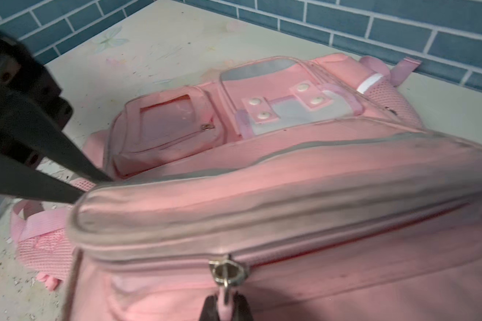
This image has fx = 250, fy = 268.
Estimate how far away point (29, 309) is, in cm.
26.8
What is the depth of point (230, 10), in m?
0.602
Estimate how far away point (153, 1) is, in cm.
75.8
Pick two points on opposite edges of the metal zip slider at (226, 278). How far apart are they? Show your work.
Actual size ≈ 1.4 cm
Edges: (216, 283), (247, 269)
Size in pixels = sqrt((247 - 216)^2 + (283 - 269)^2) = 34 px
